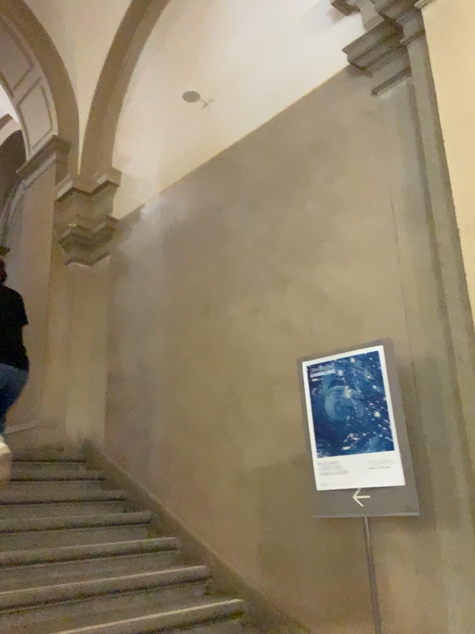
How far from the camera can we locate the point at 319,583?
2.99m

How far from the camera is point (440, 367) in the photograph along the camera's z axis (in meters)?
2.67

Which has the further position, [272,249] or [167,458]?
[167,458]

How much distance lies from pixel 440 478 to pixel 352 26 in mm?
2605

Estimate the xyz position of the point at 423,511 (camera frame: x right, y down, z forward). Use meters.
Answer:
(0.83, 0.87, 2.62)

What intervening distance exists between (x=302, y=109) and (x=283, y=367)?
1.64 meters

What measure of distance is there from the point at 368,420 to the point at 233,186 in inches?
84.7

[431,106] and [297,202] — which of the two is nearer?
[431,106]

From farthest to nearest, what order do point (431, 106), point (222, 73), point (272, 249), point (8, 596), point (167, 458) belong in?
point (222, 73)
point (167, 458)
point (272, 249)
point (8, 596)
point (431, 106)

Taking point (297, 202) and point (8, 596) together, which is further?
point (297, 202)

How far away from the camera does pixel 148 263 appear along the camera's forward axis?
4.79 metres

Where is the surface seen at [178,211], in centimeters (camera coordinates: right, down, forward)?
(-46, -83, 459)

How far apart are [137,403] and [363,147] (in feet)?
8.26

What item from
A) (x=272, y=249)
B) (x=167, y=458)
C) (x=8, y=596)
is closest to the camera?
(x=8, y=596)

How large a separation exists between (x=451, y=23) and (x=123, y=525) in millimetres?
3363

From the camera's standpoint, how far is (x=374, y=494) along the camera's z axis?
2484mm

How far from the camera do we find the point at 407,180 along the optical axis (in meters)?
2.96

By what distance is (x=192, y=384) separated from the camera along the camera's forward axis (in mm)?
4069

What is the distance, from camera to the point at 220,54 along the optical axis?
4.53m

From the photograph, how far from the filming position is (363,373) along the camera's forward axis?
8.51 ft

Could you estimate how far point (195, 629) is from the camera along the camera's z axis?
3.10 meters

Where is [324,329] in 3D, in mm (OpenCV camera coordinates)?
(485, 69, 3266)

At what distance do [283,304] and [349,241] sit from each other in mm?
572
